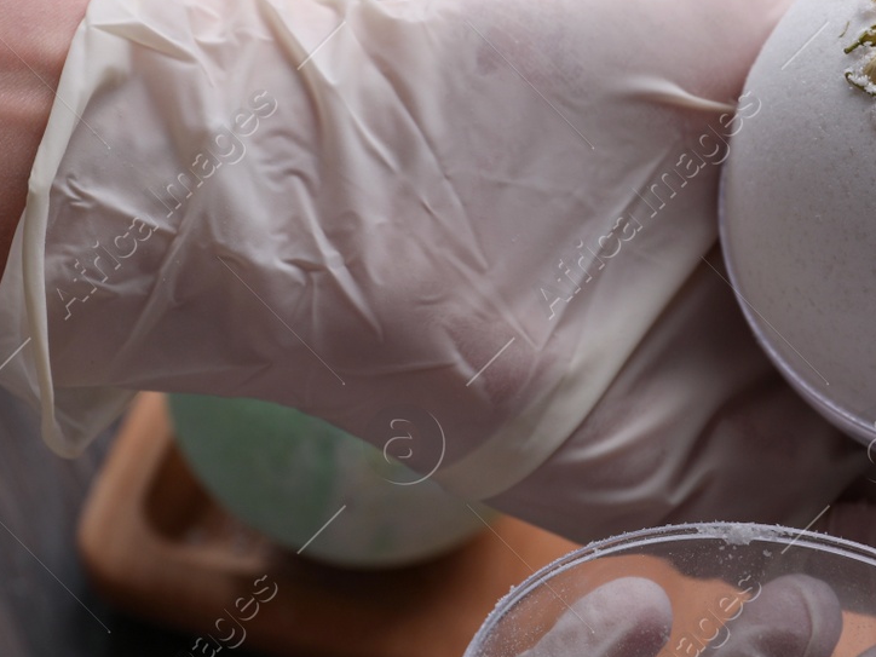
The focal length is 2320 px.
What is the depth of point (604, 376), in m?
0.379
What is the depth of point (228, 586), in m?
0.425
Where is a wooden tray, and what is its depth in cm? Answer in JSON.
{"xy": [457, 595], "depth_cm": 42.8}
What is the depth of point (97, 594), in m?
0.432
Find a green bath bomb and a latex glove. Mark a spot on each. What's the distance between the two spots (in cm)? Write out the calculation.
Green bath bomb: pixel (316, 485), depth ~ 40.7 cm
Latex glove: pixel (516, 260), depth ~ 38.1 cm
Gap across the image ~ 5.4 cm
Depth gap = 40.7 - 38.1 = 2.6 cm
Total distance = sqrt(gap across the image**2 + depth gap**2) = sqrt(5.4**2 + 2.6**2) = 6.0 cm
